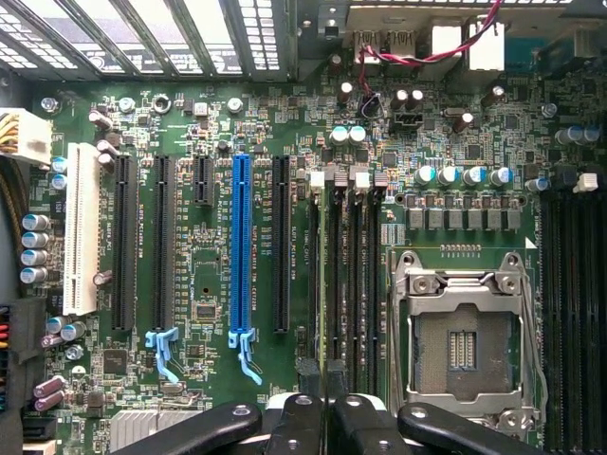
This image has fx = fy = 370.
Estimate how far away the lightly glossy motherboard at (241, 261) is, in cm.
19.7
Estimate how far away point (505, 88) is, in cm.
20.4
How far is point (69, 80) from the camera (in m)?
0.201
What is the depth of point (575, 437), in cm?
19.4
